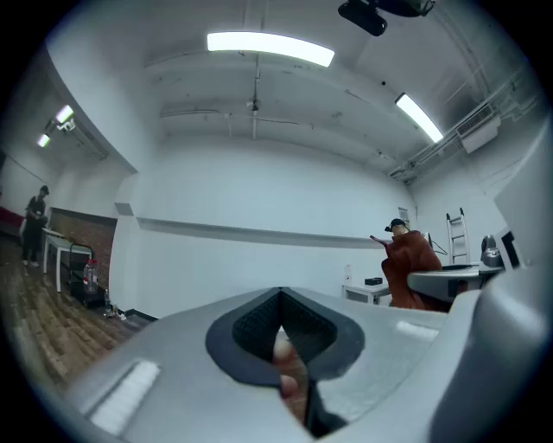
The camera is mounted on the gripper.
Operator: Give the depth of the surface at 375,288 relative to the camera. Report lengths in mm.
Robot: 1265 mm
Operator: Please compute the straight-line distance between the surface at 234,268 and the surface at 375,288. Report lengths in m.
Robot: 1.746 m
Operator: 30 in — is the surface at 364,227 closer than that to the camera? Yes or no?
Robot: No
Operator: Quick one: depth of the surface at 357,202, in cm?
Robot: 199.7 cm
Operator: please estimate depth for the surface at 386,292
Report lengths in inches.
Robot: 48.5 in
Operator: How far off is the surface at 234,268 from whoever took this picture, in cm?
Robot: 149.5 cm
